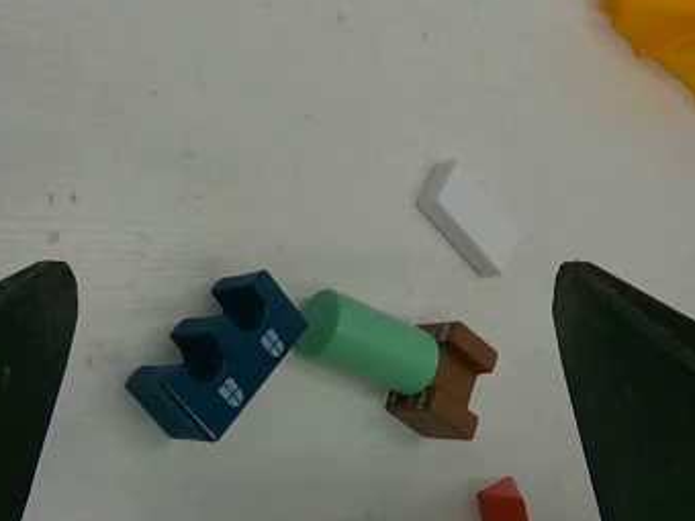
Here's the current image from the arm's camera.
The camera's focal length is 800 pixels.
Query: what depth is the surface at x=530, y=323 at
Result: 44.5 centimetres
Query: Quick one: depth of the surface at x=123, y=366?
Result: 28.9 centimetres
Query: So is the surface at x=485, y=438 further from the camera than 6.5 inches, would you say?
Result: yes
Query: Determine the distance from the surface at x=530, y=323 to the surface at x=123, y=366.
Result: 23.9 centimetres
